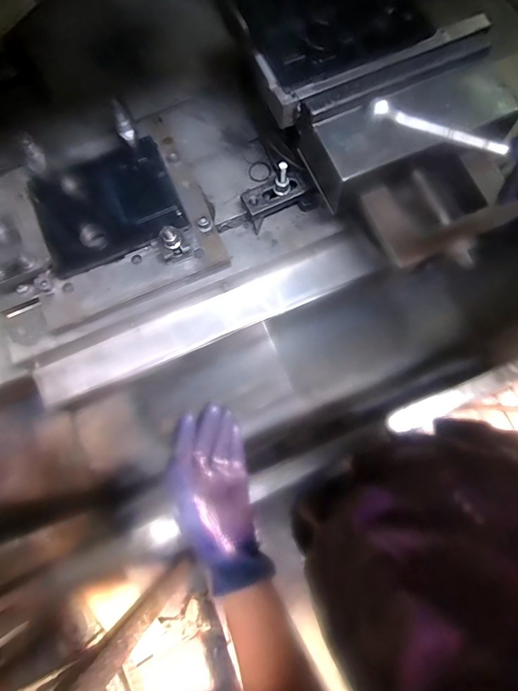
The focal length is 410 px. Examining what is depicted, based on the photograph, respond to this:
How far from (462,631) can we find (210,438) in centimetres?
30.6

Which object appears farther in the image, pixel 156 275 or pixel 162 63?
pixel 162 63

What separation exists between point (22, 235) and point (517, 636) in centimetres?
85.1

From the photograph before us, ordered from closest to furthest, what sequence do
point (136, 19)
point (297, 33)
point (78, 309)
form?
point (297, 33) < point (78, 309) < point (136, 19)

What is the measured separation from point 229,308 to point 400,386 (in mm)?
492

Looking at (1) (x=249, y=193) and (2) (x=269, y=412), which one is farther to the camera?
(2) (x=269, y=412)

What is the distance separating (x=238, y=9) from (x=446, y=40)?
326mm

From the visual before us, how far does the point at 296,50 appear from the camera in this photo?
618mm

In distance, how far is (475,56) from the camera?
2.043 feet

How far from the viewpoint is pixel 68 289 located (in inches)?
29.52

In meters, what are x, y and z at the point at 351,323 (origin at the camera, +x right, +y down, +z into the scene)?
(0.239, -0.056, 1.071)

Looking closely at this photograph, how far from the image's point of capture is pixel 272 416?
112.5 cm

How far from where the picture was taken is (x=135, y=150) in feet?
2.565

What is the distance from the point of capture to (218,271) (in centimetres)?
76.0

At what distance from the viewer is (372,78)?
2.009 feet

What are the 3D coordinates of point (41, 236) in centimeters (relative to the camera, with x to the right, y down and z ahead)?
(-39.8, -19.9, 75.7)

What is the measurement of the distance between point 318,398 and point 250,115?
27.47 inches

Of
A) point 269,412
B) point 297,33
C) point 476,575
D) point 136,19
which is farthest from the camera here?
point 136,19

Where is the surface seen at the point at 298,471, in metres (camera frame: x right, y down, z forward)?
(0.085, 0.269, 0.887)

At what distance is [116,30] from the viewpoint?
1412 millimetres

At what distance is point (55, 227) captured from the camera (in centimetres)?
75.8

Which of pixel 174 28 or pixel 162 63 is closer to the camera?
pixel 162 63

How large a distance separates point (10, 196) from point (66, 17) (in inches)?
36.77
